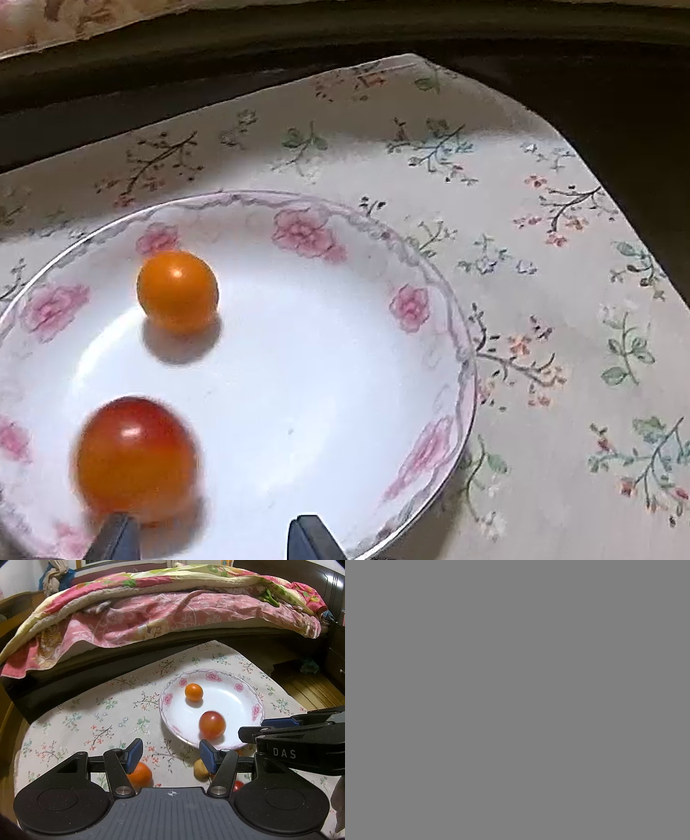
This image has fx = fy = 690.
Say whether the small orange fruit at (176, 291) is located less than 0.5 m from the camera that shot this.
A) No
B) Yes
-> B
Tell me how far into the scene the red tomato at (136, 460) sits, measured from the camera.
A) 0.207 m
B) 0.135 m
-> A
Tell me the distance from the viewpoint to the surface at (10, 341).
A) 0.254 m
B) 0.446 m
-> A
